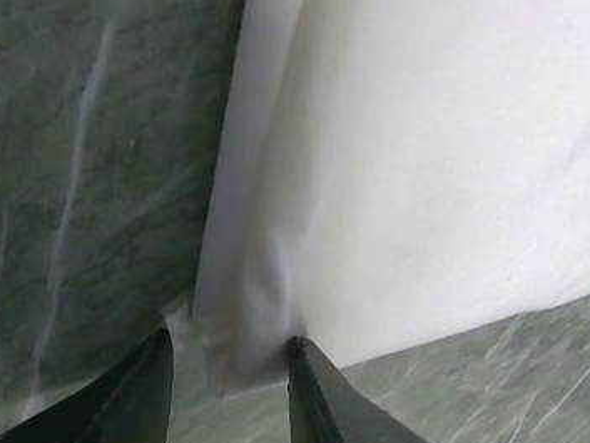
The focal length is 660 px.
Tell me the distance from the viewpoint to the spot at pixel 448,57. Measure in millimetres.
137 millimetres.
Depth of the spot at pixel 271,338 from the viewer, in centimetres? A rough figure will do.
15 centimetres.
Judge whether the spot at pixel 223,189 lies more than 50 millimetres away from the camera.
Yes.
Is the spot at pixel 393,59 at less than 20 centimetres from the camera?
Yes.
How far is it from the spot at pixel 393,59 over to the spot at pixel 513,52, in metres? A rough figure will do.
0.03 metres.
